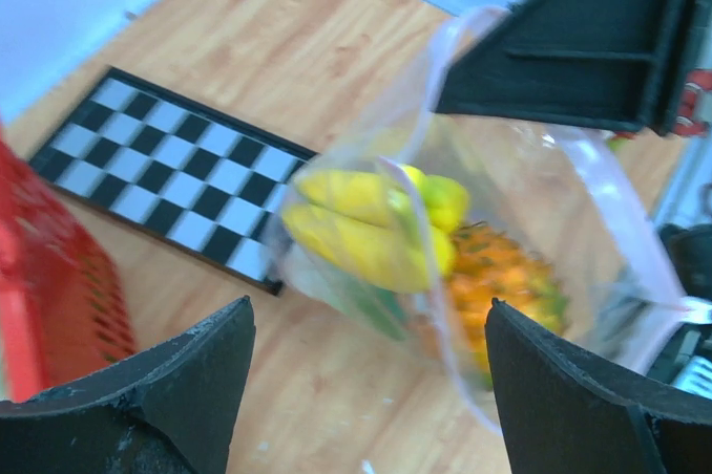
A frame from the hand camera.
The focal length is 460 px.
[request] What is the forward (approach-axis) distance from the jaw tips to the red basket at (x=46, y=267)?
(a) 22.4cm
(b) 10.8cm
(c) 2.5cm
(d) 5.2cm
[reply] b
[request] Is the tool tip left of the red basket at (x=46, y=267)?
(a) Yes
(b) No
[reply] b
